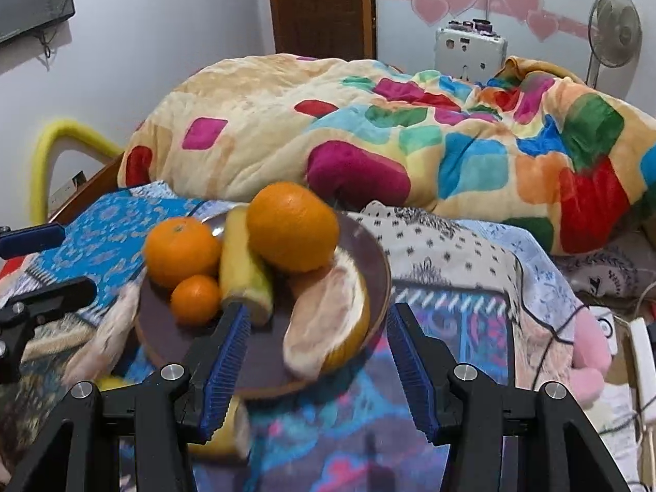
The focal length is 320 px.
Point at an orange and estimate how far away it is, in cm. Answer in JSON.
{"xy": [292, 227], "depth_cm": 20.0}
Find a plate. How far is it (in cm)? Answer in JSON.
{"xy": [263, 377], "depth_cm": 17.3}
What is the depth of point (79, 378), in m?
0.159
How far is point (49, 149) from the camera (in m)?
0.914
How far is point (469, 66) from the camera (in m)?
1.295
